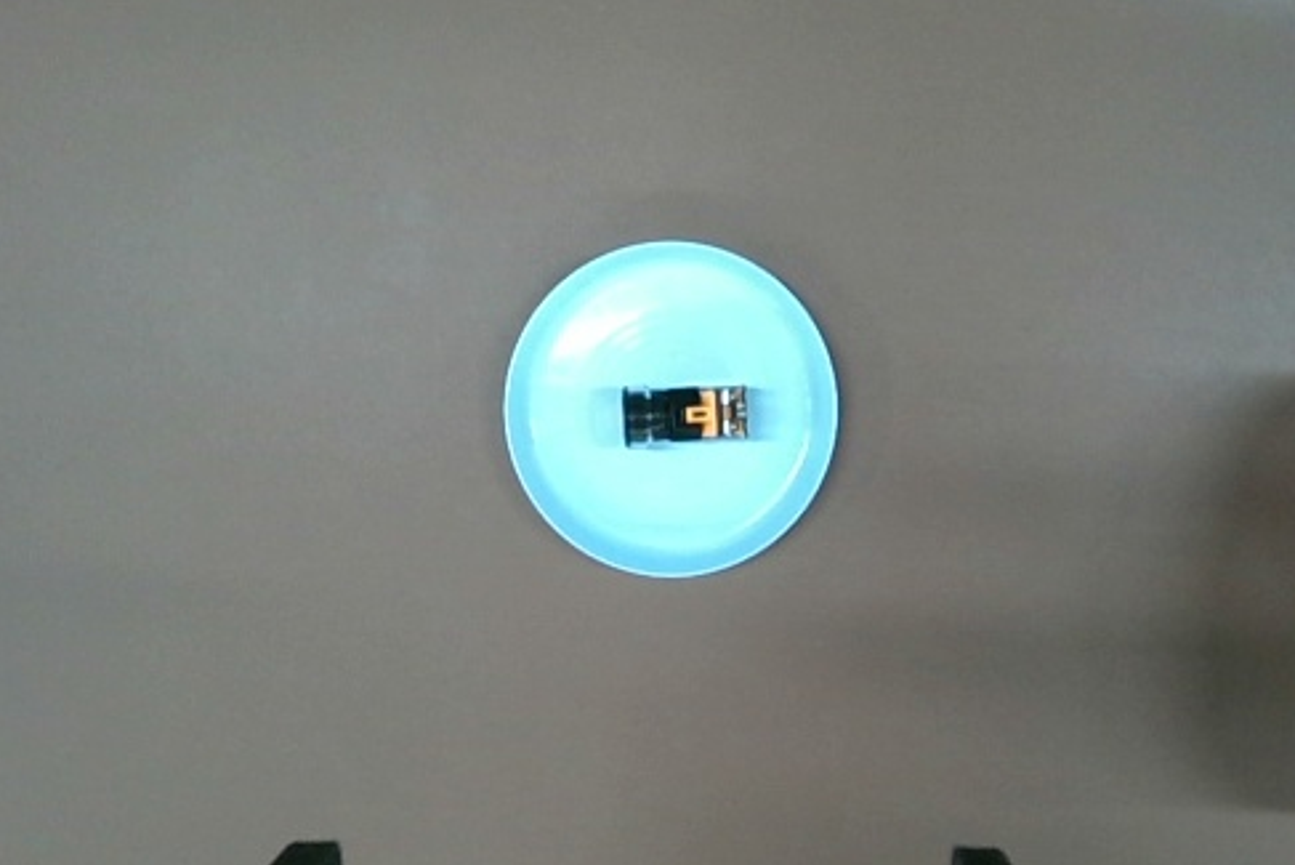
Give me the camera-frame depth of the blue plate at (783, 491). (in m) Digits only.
0.59
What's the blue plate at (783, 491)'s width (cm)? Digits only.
19
